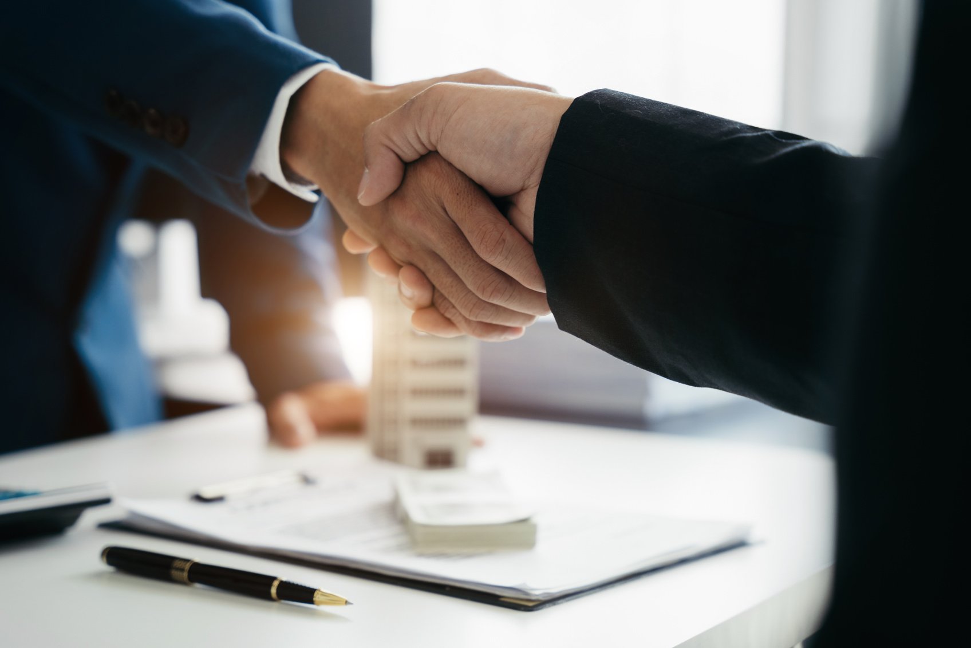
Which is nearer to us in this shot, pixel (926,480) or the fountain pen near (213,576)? Should be pixel (926,480).
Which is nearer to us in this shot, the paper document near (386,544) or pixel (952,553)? Should be pixel (952,553).
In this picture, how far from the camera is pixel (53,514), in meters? Maybe 0.681 meters.
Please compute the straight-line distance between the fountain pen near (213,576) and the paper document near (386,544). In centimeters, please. Around 9.5 centimeters, point to point.
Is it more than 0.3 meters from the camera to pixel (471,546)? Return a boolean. true
